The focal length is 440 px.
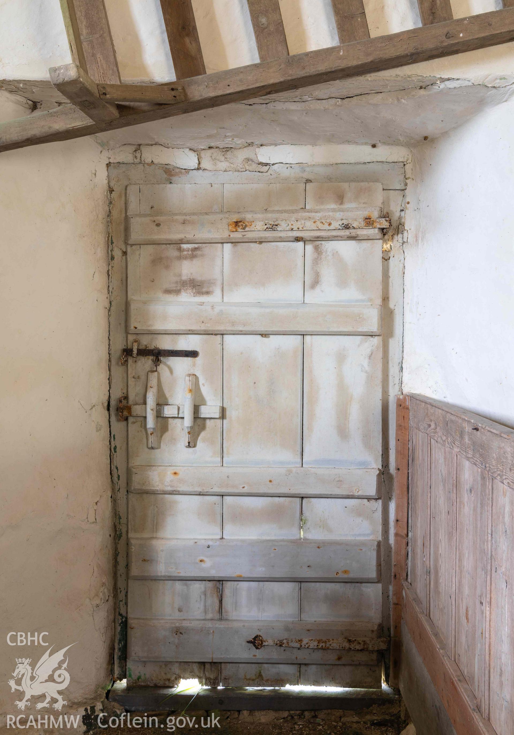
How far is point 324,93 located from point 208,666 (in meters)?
1.84

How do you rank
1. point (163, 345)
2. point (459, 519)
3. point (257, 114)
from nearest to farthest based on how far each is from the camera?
1. point (459, 519)
2. point (257, 114)
3. point (163, 345)

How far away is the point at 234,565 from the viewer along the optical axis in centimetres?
151

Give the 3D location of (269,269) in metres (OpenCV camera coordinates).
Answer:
(0.04, -0.33, 1.52)

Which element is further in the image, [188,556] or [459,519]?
[188,556]

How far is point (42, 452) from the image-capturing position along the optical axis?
4.22ft

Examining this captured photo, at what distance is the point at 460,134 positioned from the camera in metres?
1.29

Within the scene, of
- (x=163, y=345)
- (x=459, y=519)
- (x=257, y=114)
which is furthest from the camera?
(x=163, y=345)

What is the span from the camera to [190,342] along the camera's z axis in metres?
1.53

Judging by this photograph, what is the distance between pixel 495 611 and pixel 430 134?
132 centimetres

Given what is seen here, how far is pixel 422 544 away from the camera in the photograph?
133cm

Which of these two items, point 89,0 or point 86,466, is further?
point 86,466

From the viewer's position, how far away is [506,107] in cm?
111

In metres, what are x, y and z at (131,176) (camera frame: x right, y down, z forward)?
(-0.44, -0.67, 1.55)

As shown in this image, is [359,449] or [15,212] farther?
[359,449]

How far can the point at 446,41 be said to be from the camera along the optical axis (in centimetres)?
104

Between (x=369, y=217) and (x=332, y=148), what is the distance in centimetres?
27

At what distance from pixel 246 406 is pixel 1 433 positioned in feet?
2.41

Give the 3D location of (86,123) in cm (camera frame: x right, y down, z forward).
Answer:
(-43, -61, 111)

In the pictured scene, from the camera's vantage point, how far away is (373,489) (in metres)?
1.49

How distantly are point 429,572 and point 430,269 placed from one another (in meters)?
0.91

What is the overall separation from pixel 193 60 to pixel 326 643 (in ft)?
5.94

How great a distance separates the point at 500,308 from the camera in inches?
42.7
